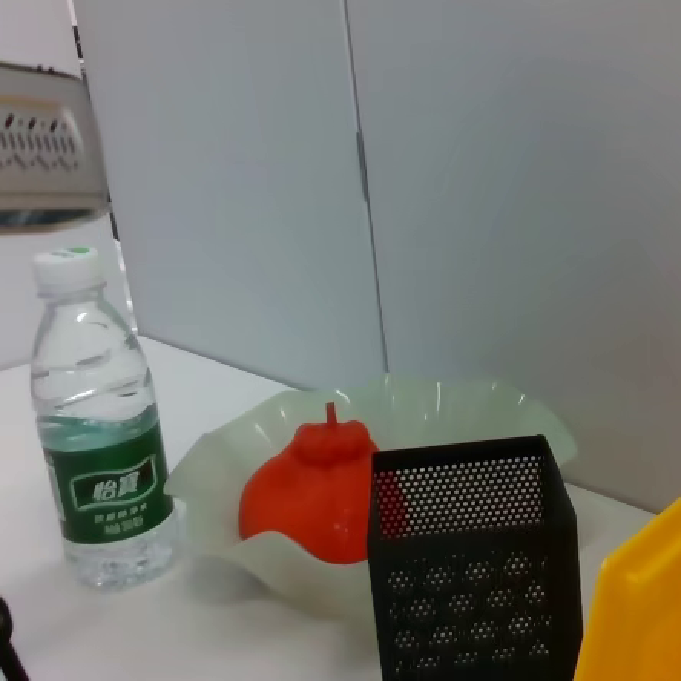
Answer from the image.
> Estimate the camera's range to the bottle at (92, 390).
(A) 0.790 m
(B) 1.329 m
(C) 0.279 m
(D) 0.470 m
(D) 0.470 m
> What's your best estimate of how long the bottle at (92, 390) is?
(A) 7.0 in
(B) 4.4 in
(A) 7.0 in
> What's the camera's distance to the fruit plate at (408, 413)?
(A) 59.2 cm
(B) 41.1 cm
(A) 59.2 cm
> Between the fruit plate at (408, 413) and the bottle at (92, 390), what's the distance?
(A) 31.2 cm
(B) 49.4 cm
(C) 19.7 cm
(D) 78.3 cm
(C) 19.7 cm
